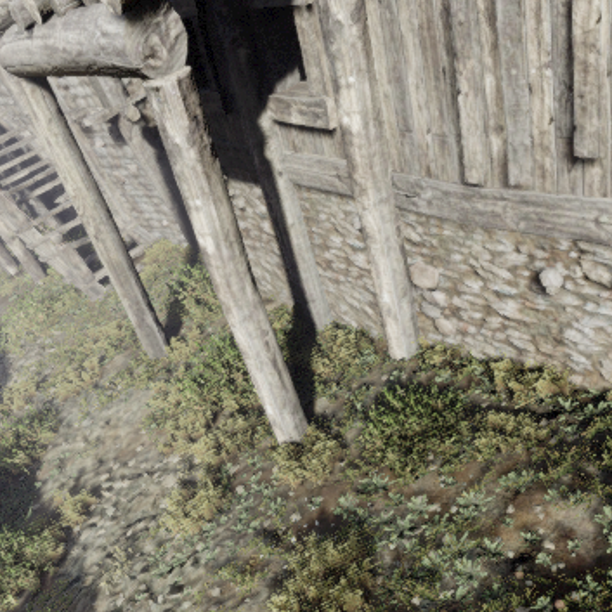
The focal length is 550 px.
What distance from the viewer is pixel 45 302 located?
14.7 meters

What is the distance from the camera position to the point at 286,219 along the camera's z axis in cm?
841

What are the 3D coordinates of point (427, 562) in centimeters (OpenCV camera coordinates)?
(107, 225, 452)

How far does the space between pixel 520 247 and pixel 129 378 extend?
25.5 ft

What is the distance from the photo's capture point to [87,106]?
44.9 ft

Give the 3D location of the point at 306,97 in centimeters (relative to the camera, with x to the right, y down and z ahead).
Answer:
(7, -241, 698)

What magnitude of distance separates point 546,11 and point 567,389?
3.46 meters

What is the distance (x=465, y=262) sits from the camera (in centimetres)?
613

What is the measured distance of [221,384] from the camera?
8865 millimetres

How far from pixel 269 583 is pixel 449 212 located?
13.9ft

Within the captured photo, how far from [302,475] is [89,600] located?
2.95m

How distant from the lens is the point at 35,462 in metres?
10.2

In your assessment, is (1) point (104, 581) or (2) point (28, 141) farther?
(2) point (28, 141)

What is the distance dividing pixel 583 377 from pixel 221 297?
3904 mm

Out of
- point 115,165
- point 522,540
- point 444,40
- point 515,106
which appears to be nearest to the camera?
point 522,540

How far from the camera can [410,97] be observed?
5741 mm

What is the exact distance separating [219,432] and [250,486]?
1337 millimetres

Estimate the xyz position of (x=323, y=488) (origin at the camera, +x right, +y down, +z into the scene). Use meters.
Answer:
(0.22, 2.08, 6.14)

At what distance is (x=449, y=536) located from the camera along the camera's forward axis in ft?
15.2

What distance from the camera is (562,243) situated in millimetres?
4940

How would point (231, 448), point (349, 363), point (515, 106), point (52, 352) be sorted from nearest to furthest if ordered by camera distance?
point (515, 106)
point (231, 448)
point (349, 363)
point (52, 352)

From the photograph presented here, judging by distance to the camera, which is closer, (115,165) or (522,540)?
(522,540)

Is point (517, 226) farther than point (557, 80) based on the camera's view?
Yes
